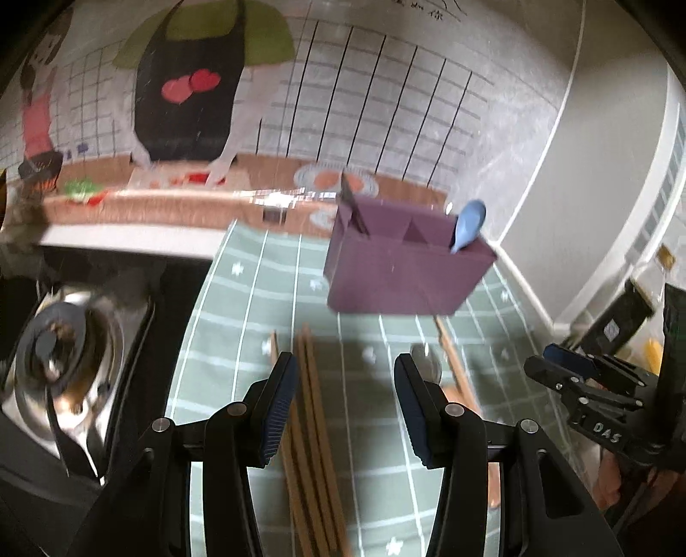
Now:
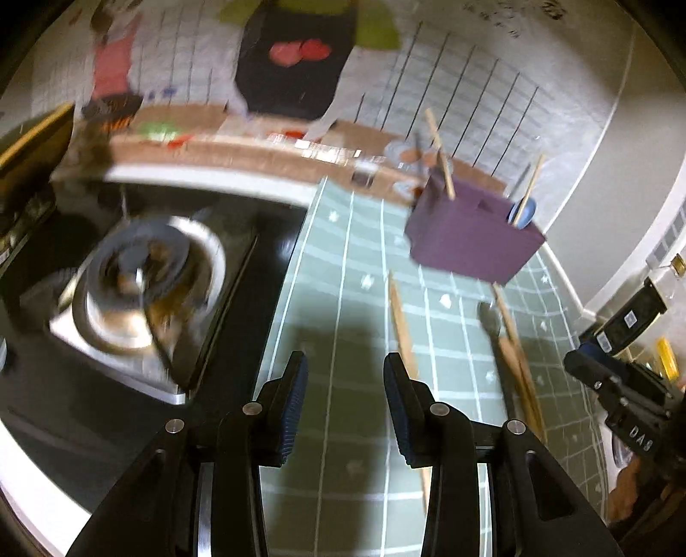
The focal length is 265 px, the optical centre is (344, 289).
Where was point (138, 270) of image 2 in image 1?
[50, 359]
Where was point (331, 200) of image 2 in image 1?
[236, 249]
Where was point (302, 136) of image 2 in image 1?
[206, 178]
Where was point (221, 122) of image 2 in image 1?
[129, 174]
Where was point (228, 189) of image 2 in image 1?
[139, 248]
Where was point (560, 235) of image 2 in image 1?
[520, 241]
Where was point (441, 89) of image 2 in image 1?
[350, 95]
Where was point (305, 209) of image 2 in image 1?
[208, 264]
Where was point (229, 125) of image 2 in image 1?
[136, 177]
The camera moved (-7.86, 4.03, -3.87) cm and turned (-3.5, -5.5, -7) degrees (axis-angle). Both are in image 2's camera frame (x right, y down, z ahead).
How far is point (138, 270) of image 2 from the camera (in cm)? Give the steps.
Match in image 1: (50, 359)
Lens distortion: too large to triangulate
Depth ~ 18.1 cm
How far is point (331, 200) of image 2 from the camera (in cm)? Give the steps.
Match in image 1: (236, 249)
Lens distortion: too large to triangulate
Depth ~ 36.2 cm
